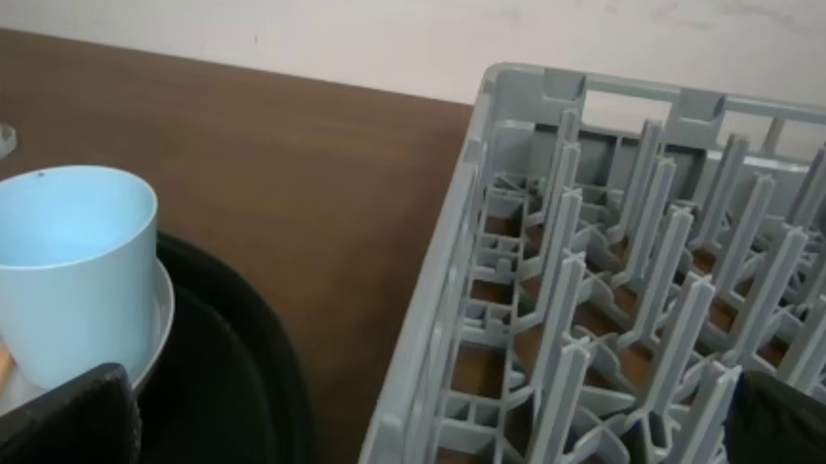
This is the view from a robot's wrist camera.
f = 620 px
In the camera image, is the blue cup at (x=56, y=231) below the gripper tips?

No.

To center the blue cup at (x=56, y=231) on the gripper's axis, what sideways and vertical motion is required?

Move the gripper 18.6 cm left and 8.1 cm down.

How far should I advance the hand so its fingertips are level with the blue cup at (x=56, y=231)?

19.2 cm ahead.

